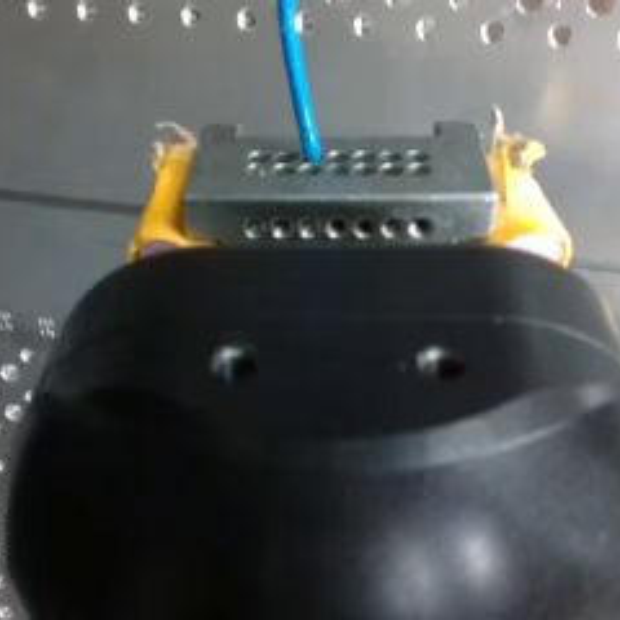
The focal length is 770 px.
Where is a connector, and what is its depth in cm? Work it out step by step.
Location: (339, 213)
Edge pixels: (189, 183), (489, 183)
Size in pixels = 489 - 189 = 300 px
Actual size ≈ 4.7 cm
Depth = focal length · actual size / size in pixels = 770 · 4.7 / 300 = 12.1 cm
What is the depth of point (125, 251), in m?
0.30
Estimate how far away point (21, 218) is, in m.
0.31
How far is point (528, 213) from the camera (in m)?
0.12
